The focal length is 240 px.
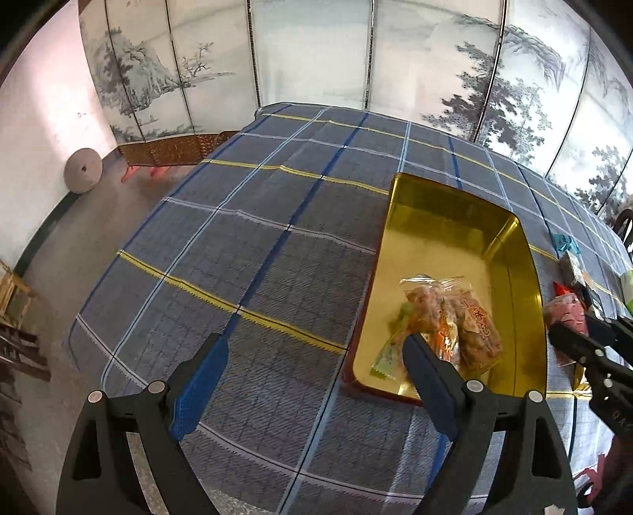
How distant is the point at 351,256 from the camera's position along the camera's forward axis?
247 mm

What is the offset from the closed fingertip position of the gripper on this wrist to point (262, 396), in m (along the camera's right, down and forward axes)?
(-0.041, 0.064, 0.038)

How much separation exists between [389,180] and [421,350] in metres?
0.294

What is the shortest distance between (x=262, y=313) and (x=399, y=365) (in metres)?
0.124

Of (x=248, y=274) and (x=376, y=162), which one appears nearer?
(x=248, y=274)

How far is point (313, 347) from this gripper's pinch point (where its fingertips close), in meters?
0.069

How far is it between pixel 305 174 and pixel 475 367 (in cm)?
31.5

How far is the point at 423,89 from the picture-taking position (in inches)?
27.90

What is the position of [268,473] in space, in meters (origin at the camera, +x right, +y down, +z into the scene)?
(-0.035, 0.152, 0.131)

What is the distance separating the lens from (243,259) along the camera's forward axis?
24.6 centimetres

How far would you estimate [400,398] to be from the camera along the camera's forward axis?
12.6 centimetres

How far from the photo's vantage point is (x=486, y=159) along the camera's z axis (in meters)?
0.405

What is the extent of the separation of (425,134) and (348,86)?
1.990 feet

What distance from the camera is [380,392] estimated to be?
0.128 metres

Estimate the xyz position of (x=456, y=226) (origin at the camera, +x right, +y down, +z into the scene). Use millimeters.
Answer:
(182, -55, 273)

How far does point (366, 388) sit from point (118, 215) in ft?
6.218

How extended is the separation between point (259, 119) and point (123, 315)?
48.7 cm

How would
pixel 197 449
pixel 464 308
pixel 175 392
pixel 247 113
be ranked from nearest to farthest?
1. pixel 175 392
2. pixel 197 449
3. pixel 464 308
4. pixel 247 113

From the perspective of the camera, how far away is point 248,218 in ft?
0.919

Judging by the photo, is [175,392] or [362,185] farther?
[362,185]

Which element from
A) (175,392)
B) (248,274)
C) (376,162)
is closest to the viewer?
(175,392)

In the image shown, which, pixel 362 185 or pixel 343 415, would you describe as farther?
pixel 362 185

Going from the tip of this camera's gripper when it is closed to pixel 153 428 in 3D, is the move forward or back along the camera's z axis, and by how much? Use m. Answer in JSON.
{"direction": "back", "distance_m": 0.083}

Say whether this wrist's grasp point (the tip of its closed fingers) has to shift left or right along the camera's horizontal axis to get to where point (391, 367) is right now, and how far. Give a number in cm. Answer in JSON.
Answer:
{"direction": "right", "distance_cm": 5.9}

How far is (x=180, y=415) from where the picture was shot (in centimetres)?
5.9

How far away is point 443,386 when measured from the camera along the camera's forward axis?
0.069 m

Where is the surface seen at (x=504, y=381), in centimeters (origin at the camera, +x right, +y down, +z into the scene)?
(18.1, 10.7, 16.3)
